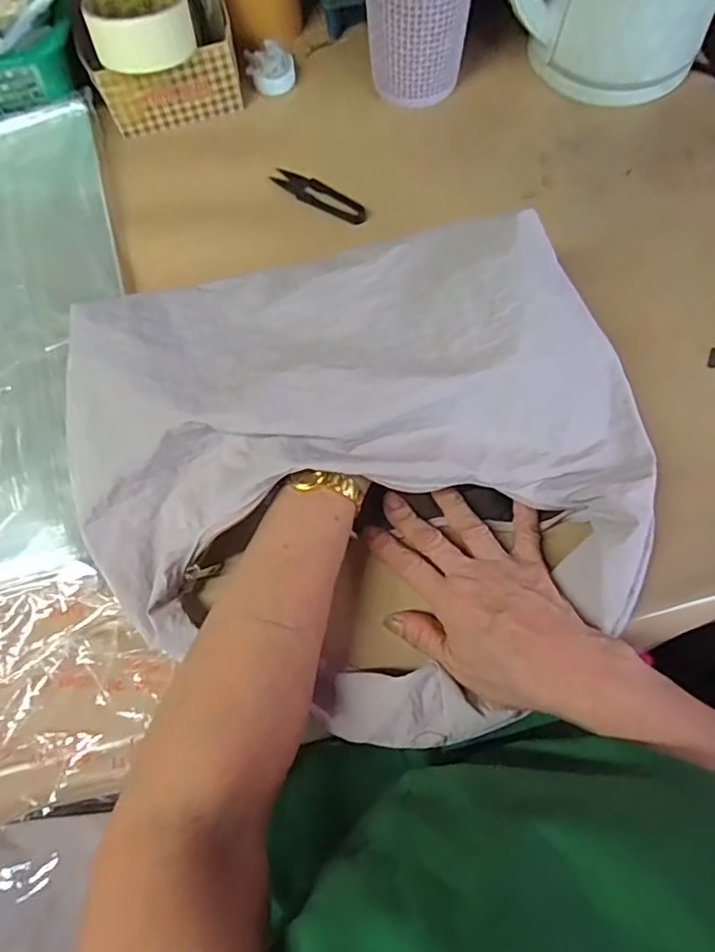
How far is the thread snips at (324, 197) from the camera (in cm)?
51.1
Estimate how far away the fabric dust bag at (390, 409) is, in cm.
37.0
